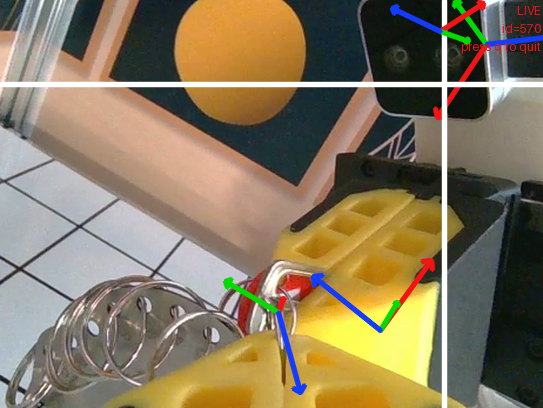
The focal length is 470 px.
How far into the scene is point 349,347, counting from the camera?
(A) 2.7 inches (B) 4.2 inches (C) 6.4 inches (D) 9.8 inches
B
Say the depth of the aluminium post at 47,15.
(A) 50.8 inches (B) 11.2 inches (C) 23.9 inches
C
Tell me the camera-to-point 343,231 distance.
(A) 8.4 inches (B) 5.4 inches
B
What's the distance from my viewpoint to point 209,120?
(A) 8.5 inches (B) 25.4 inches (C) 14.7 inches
B
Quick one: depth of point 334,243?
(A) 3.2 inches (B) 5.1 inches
B
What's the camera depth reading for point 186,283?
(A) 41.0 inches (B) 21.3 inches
B
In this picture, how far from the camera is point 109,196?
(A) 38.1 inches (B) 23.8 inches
B
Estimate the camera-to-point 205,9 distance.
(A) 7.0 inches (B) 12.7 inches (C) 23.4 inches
C
